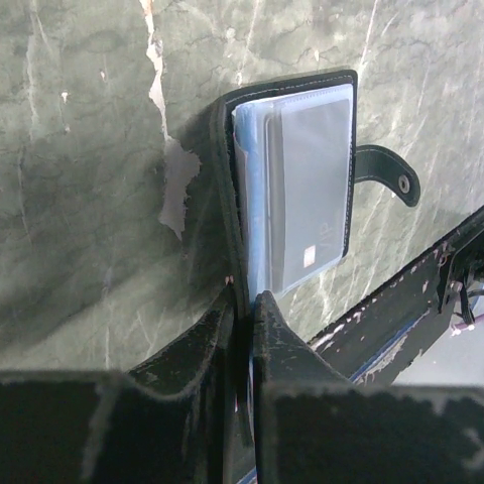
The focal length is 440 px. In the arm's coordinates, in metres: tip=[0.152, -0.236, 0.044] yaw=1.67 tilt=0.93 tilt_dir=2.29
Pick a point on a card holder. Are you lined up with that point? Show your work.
Card holder: pixel (379, 165)
Where the gripper would land if lowered vertically: (178, 261)
Error right in the image ~ 0.114 m
Error up in the image ~ 0.024 m
Image right, in the arm's axes = (cos(yaw), sin(yaw)) = (cos(1.67), sin(1.67)) = (-0.099, 0.995)
Image up, in the arm's axes = (-sin(yaw), cos(yaw)) = (-0.995, -0.099)
Move = error right * image right + error up * image up = 0.114 * (-0.099, 0.995) + 0.024 * (-0.995, -0.099) = (-0.035, 0.111) m
Target = tip + move = (0.152, -0.236) + (-0.035, 0.111) = (0.117, -0.125) m
Length of the move = sqrt((-0.035)**2 + 0.111**2) = 0.116 m
Lined up (within 0.02 m)? 0.116 >= 0.02, so no
